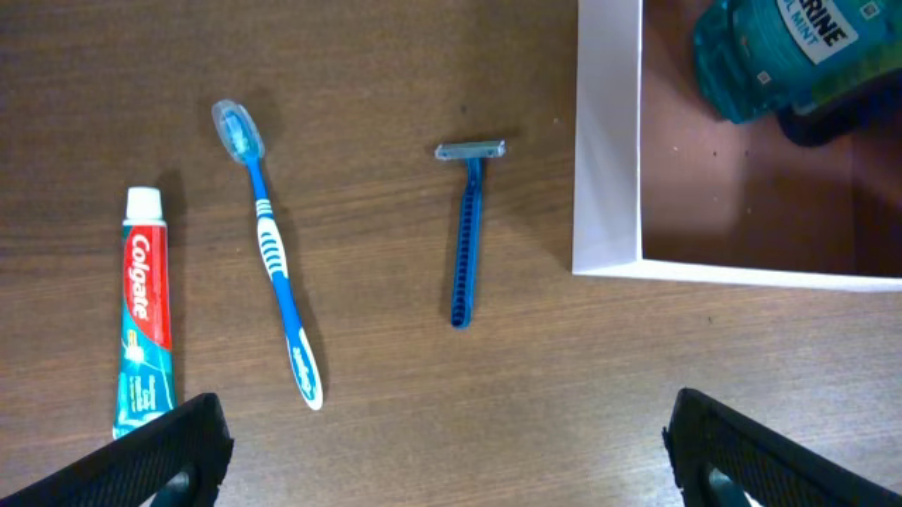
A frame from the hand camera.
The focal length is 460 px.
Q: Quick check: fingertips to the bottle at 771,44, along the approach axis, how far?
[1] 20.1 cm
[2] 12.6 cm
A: [1] 20.1 cm
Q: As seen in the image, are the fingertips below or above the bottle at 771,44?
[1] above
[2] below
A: [2] below
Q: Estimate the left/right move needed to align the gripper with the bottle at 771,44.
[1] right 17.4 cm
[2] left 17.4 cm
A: [1] right 17.4 cm
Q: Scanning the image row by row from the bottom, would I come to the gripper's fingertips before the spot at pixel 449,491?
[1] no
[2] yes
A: [1] no
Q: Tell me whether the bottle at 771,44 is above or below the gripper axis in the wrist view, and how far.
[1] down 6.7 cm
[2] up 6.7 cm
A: [2] up 6.7 cm
